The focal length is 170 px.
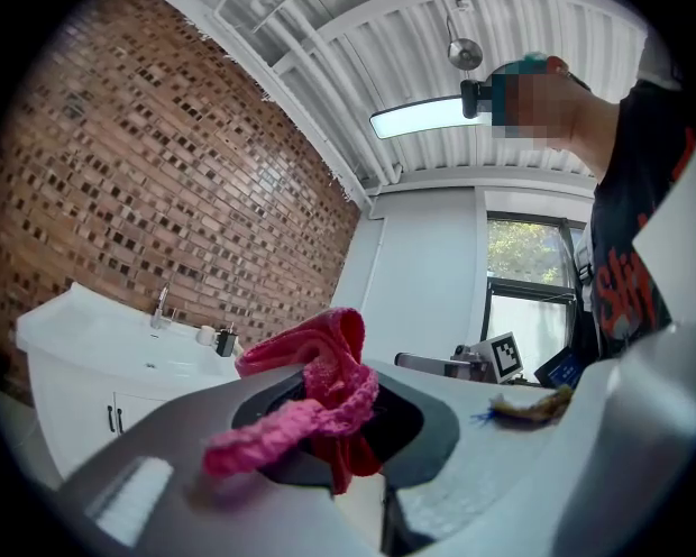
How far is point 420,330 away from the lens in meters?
1.244

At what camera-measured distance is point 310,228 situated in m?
1.439

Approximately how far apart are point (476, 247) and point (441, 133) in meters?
1.123

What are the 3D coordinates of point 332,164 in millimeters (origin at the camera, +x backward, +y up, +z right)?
(-1523, 1166, -163)

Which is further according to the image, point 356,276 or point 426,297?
point 356,276

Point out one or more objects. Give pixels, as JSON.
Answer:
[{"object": "cloth", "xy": [318, 381]}]

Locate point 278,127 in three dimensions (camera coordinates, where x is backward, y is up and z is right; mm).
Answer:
(-984, 1160, -546)

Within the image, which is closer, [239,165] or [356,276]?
[239,165]

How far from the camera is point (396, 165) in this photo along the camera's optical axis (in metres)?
1.669

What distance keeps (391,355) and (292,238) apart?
1242 mm

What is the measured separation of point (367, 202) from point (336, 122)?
3.153 feet

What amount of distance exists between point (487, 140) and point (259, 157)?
6.381 feet

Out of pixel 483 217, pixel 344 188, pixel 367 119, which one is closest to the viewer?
pixel 367 119

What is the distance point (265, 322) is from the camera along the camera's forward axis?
120.0cm

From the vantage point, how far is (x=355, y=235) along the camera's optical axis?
196.4 centimetres

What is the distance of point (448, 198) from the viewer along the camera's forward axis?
4.855 feet

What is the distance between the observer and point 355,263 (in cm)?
181.8

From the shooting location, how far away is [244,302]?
1.049 meters
